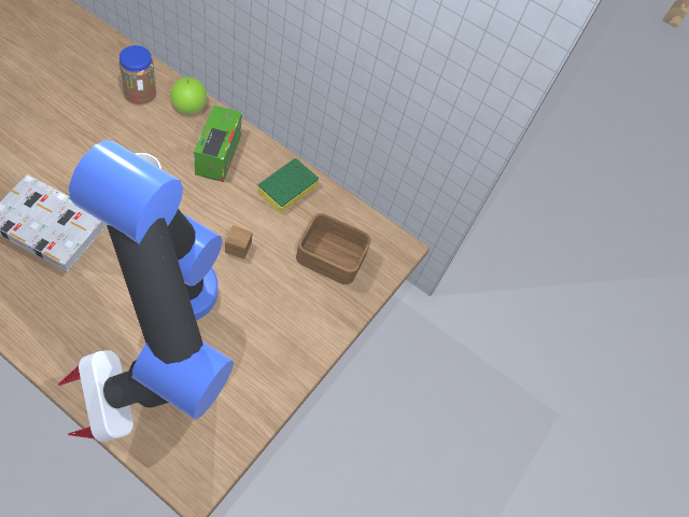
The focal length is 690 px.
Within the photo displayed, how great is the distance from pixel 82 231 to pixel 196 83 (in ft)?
1.339

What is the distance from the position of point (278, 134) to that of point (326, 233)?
0.735 m

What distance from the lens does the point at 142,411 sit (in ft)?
3.797

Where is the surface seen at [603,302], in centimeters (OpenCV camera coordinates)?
(81.1, 13.7, 221.9)

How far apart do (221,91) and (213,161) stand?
30.47 inches

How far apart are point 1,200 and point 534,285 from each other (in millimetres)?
1566

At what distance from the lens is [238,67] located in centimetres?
193.9

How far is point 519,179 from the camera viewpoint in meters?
2.425

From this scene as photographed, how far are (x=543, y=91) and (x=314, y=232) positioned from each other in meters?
0.530

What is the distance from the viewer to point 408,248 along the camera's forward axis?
141.3 cm

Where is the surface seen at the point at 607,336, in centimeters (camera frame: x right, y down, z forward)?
(80.1, 23.8, 215.7)

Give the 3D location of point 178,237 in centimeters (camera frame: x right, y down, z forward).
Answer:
(-24.6, -3.1, 100.9)

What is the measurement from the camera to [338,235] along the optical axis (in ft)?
4.567

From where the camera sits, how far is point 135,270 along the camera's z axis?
87.4 cm

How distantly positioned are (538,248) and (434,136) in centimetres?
80.0

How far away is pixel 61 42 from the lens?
1.550 m

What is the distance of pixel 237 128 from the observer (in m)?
1.421

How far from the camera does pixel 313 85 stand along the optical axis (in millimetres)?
1796
